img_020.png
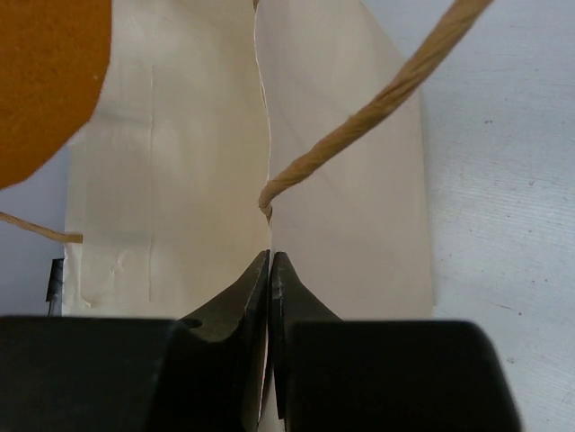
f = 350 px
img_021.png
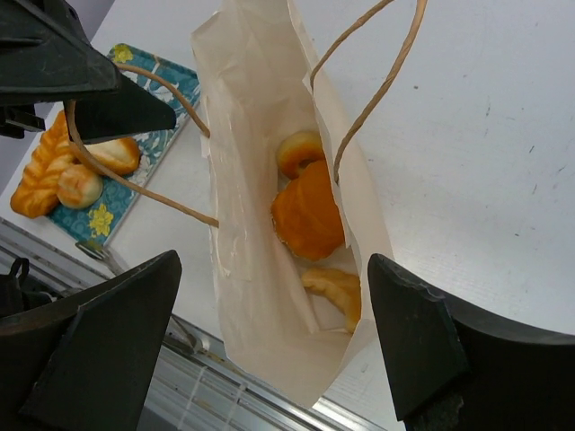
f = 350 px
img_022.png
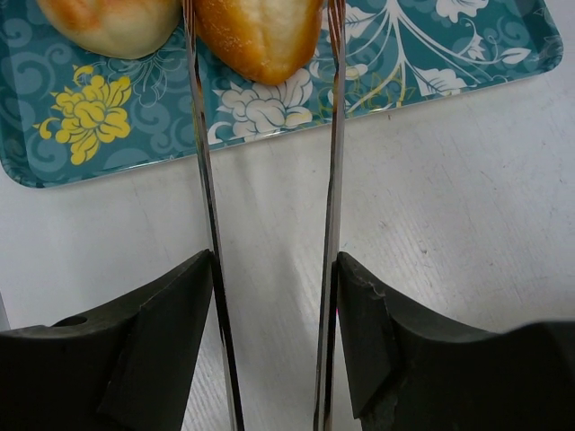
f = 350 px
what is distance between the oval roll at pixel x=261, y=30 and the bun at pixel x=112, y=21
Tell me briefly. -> ~8.5 centimeters
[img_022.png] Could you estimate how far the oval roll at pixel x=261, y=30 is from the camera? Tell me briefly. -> 19.5 centimeters or so.
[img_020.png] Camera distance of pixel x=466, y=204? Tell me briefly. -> About 38.1 centimeters.
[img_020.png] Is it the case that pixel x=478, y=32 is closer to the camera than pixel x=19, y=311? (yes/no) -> yes
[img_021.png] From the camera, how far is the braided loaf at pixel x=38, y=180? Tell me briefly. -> Somewhere near 64.7 centimeters.
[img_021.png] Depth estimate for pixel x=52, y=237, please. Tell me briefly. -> About 66.4 centimeters from the camera.
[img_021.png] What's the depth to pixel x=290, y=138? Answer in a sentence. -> Pixel x=290, y=138 sits about 48.6 centimeters away.
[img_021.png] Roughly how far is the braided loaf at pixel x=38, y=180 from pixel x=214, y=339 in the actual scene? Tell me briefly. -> Around 44.9 centimeters, point to point.
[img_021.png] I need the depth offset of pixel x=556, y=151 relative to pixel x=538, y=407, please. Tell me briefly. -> Roughly 42.7 centimeters.
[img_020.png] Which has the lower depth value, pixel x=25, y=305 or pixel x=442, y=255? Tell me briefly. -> Pixel x=442, y=255.
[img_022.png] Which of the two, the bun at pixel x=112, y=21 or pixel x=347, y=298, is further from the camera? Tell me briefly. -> The bun at pixel x=112, y=21, by depth.
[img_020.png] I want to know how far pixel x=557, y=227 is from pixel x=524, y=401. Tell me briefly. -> roughly 17.6 centimeters
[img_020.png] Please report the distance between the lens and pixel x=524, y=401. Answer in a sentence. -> Its depth is about 34.5 centimeters.
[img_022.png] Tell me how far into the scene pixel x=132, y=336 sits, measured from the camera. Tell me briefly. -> Looks like 7.4 centimeters.
